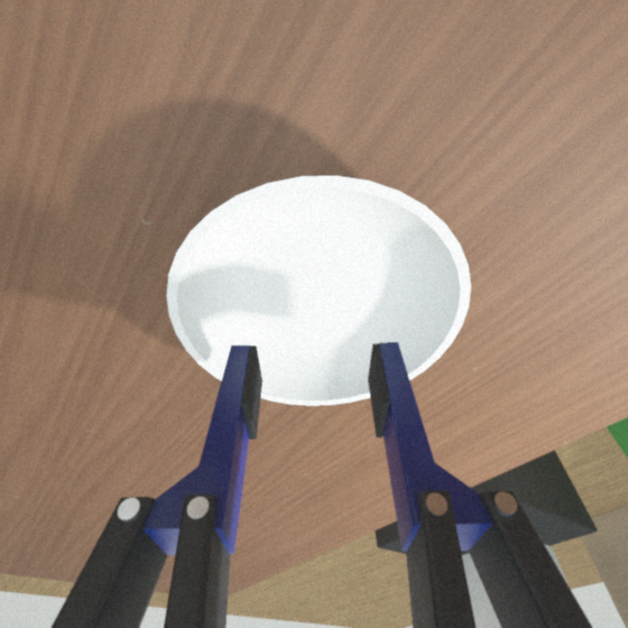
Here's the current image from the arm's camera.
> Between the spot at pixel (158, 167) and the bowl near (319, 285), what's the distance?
Approx. 6.2 cm
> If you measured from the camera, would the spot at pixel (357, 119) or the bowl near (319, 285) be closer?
The spot at pixel (357, 119)
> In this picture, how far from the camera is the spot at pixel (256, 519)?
Approx. 29.0 cm
